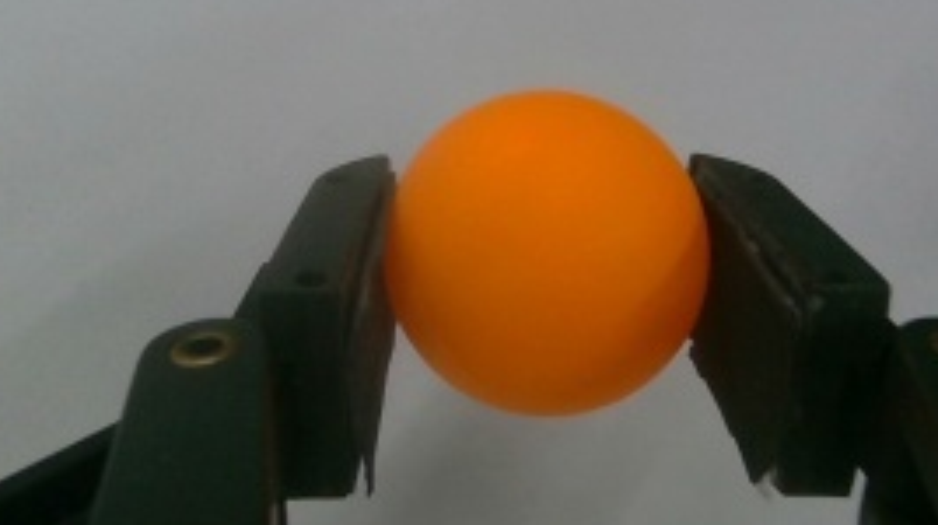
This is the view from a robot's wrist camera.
Q1. To pick up the orange ball, how wide is it across? [inches]
A1. 1.4 inches

Q2. Guess how far the orange ball is from the lens. [inches]
A2. 2.9 inches

